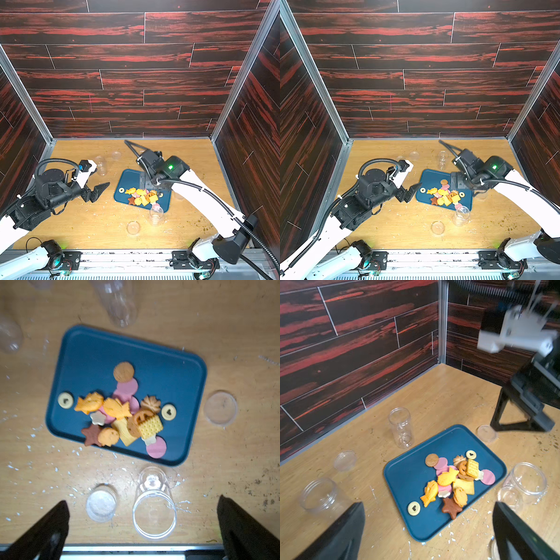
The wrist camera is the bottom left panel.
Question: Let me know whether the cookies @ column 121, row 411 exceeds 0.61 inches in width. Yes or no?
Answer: Yes.

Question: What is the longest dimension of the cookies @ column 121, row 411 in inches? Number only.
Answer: 2.4

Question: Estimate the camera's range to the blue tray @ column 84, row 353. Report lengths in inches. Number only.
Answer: 13.2

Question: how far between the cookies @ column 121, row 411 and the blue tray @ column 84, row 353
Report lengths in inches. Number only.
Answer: 5.7

